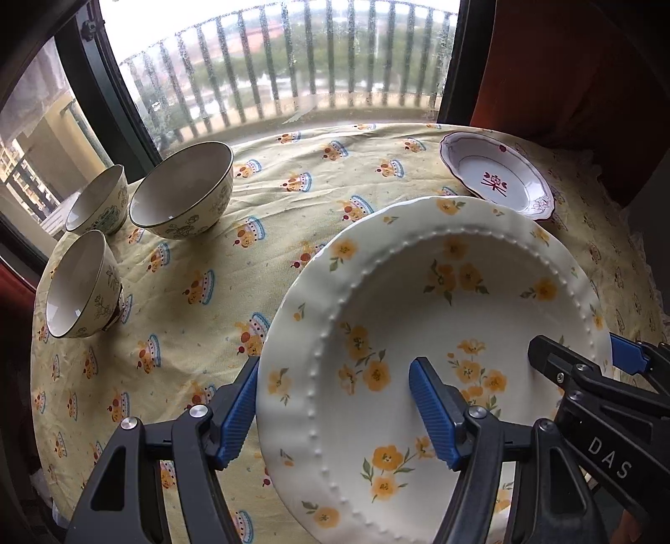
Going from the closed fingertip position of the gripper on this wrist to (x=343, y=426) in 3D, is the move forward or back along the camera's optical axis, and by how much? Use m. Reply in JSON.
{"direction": "back", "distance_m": 0.025}

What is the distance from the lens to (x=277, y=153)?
318 mm

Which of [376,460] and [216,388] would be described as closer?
[376,460]

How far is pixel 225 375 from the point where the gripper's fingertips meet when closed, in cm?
11.8

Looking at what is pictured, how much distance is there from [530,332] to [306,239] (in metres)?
0.21

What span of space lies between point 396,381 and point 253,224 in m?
0.22

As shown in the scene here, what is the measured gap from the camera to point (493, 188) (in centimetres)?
27.9

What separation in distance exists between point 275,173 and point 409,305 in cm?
25.8

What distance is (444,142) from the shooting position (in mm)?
279

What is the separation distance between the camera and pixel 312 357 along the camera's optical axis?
0.10 m

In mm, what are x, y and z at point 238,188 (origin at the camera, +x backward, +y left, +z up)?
(-289, 125, 132)

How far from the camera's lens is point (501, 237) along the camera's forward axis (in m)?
0.12

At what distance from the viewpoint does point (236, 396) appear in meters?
0.08

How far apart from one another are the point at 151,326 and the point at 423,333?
0.824 ft

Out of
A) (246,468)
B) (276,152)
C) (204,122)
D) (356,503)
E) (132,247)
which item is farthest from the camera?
(204,122)

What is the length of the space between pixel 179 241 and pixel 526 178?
1.569 feet

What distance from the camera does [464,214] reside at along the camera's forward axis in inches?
4.74

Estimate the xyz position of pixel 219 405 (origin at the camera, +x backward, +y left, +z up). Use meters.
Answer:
(-0.078, 0.042, -0.040)

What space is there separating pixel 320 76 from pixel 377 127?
23.4 centimetres

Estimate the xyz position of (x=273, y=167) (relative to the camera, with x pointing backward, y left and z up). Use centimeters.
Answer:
(-30.2, 8.4, 16.4)

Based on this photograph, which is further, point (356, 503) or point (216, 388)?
point (216, 388)

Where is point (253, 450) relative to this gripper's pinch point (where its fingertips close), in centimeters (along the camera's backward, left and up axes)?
(-4.0, 6.7, -9.2)

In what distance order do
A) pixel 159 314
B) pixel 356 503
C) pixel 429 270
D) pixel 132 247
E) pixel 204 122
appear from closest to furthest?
pixel 356 503 → pixel 429 270 → pixel 159 314 → pixel 132 247 → pixel 204 122

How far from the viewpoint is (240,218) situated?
268 mm

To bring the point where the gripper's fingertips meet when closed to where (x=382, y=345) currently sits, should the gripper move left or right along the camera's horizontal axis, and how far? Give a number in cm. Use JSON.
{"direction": "right", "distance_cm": 2.2}

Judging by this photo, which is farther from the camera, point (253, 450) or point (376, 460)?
point (253, 450)

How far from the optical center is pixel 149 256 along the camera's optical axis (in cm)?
25.0
